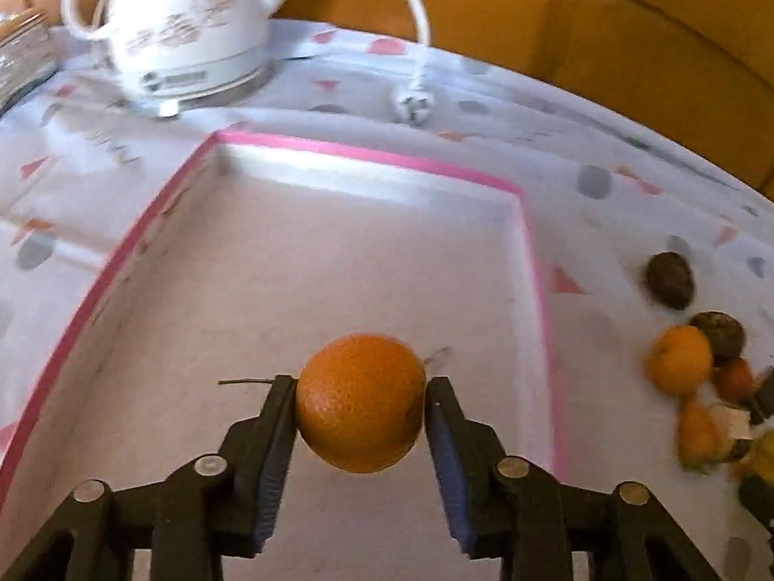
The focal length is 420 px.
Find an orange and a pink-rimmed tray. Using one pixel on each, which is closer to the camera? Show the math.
Orange: pixel (361, 401), depth ≈ 10.1 cm
Pink-rimmed tray: pixel (363, 158), depth ≈ 23.2 cm
Compare the depths: 10.1 < 23.2
Answer: orange
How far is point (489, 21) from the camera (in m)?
0.358
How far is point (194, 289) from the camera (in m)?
0.187
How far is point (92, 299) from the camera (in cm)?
14.5
